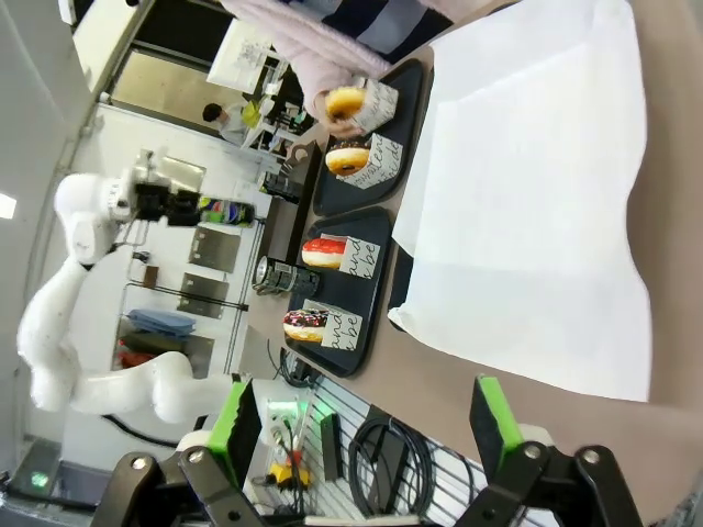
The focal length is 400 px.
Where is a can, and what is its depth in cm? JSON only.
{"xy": [275, 277], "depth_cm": 69.5}
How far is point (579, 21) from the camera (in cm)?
30.0
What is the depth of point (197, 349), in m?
3.78
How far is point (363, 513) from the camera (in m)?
0.68
